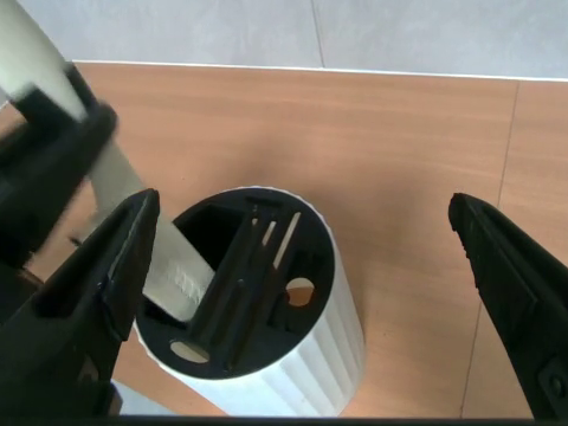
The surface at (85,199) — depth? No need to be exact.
About 648mm
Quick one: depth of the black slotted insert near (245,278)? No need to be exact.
About 265mm
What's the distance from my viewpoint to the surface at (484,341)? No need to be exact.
About 368mm
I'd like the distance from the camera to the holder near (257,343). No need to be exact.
About 239mm
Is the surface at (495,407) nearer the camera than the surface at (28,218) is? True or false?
False
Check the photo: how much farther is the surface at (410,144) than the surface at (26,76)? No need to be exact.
About 385mm
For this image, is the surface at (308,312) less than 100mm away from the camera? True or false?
False
